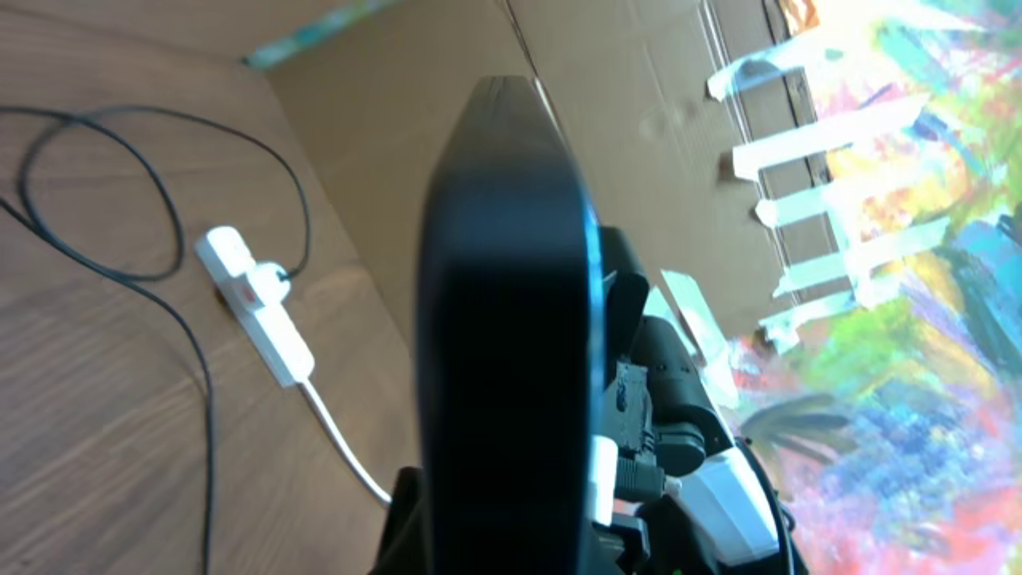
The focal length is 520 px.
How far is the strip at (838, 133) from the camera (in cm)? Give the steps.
Actual size ≈ 32.3 cm
Endpoints: (733, 167), (922, 108)
Apparent size = √((922 - 733)² + (167 - 108)²) = 198 px
Distance from the camera = focal length × actual size / apparent size = 520 × 32.3 / 198 = 84.8 cm
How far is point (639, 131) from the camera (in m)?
0.918
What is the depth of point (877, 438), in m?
1.076
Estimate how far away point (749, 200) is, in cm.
94.0
